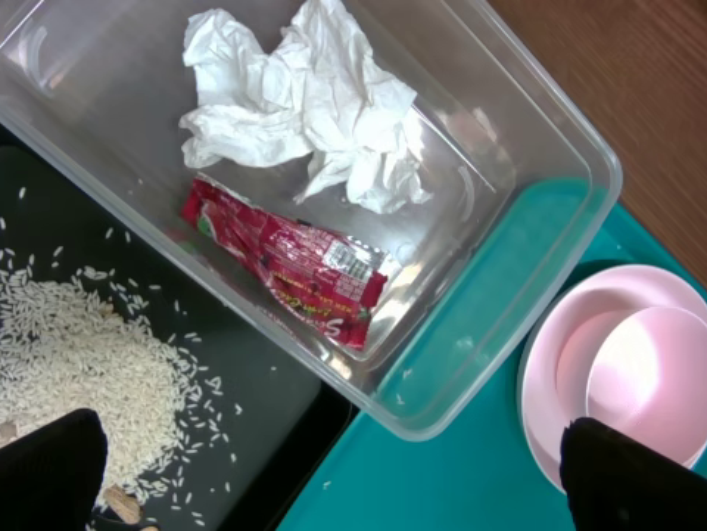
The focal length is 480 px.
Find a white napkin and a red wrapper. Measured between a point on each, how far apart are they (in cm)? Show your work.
White napkin: pixel (302, 101), depth ≈ 26.1 cm
Red wrapper: pixel (315, 270), depth ≈ 30.5 cm
Difference across the image ≈ 9.3 cm
Depth difference = 30.5 - 26.1 = 4.4 cm
Distance = sqrt(difference across the image^2 + depth difference^2) = sqrt(9.3^2 + 4.4^2) = 10.3 cm
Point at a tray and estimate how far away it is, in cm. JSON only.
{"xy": [460, 481], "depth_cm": 35.5}
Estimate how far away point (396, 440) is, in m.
0.342
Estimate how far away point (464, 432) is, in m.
0.354
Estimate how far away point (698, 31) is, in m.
0.385
